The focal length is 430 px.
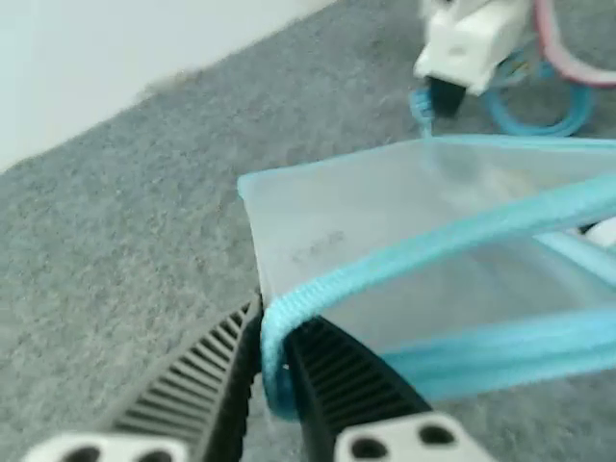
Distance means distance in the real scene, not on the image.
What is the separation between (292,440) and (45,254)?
0.23 meters

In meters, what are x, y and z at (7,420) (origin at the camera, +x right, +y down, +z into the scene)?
(-0.181, 0.112, 0.261)

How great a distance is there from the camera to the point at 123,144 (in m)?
0.36

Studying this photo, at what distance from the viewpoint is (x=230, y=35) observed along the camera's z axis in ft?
1.25

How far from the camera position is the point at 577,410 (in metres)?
0.19

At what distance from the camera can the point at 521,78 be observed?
28.0 cm

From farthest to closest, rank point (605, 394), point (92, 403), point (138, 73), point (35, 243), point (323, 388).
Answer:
point (138, 73)
point (35, 243)
point (92, 403)
point (605, 394)
point (323, 388)

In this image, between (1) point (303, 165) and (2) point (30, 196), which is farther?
(2) point (30, 196)

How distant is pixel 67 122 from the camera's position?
1.311ft

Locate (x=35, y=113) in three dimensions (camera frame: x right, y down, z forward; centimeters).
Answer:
(-23.9, -10.7, 38.4)

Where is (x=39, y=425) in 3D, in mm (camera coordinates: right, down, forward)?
(-155, 111, 252)

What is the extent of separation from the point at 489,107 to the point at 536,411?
0.18 metres

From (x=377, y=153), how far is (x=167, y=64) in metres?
0.23

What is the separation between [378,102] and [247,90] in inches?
4.19

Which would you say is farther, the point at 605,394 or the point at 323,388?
the point at 605,394

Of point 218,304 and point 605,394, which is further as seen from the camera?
point 218,304

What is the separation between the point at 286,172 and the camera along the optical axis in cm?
29.2

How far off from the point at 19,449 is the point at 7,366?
5.7cm

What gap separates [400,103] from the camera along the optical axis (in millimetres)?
296

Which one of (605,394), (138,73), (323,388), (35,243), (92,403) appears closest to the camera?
(323,388)

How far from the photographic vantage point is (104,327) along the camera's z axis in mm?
274

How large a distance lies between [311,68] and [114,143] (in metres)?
0.18

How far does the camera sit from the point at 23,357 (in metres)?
0.28
